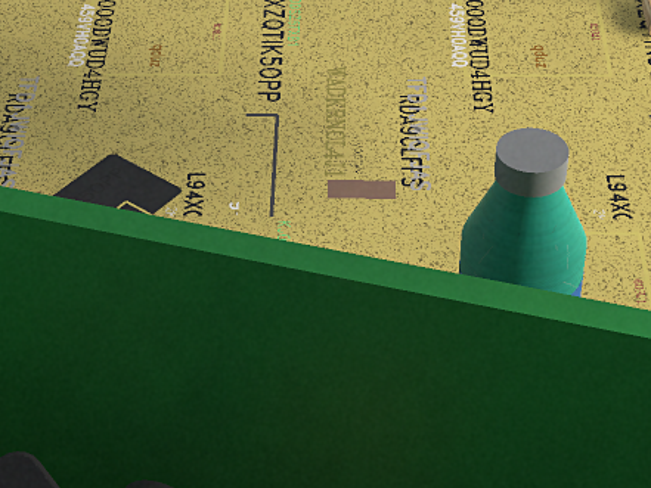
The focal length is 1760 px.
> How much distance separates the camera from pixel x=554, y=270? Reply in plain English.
The image puts pixel x=554, y=270 at a depth of 746mm.
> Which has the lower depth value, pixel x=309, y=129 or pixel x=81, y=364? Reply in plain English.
Between pixel x=309, y=129 and pixel x=81, y=364, the lens is nearest to pixel x=81, y=364.
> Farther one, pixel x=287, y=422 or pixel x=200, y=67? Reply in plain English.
Of pixel x=287, y=422 and pixel x=200, y=67, the one sitting further away is pixel x=200, y=67.
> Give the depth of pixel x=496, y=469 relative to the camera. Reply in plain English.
The depth of pixel x=496, y=469 is 628mm.
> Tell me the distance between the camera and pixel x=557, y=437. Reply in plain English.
Relative to the camera, pixel x=557, y=437 sits at a depth of 608mm.
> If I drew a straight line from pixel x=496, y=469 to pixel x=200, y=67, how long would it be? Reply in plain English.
Taking depth into account, pixel x=496, y=469 and pixel x=200, y=67 are 483mm apart.
